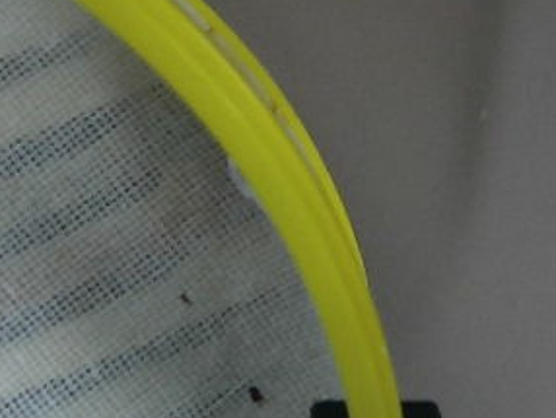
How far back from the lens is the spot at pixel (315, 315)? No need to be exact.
I'd estimate 16 centimetres.
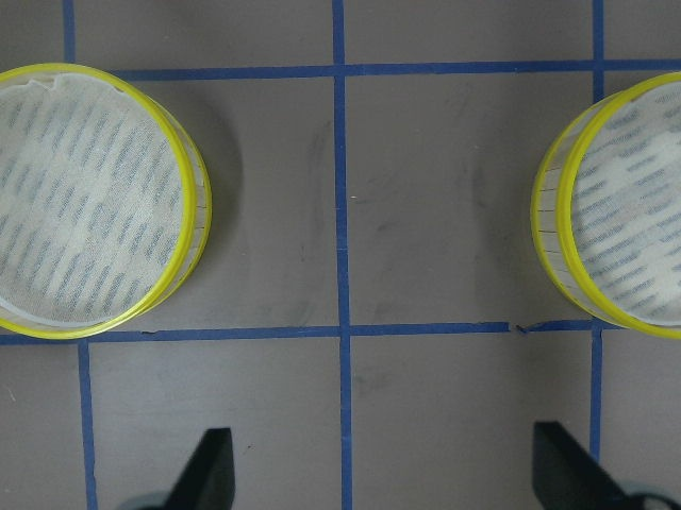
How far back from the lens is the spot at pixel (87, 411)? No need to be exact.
I'd estimate 46 centimetres.
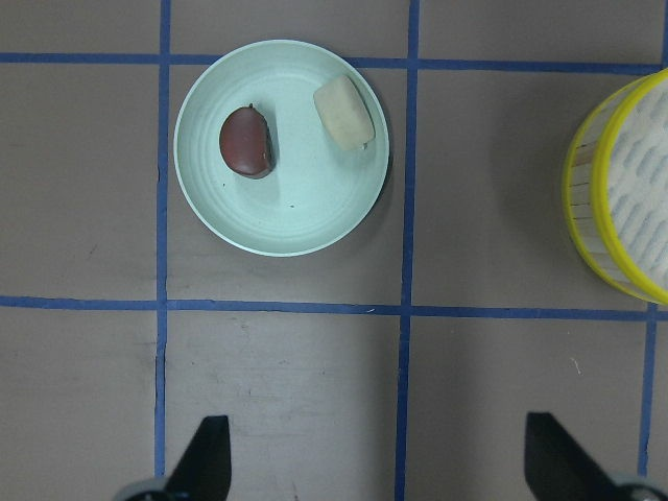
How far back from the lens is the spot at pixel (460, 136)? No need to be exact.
I'd estimate 47 centimetres.
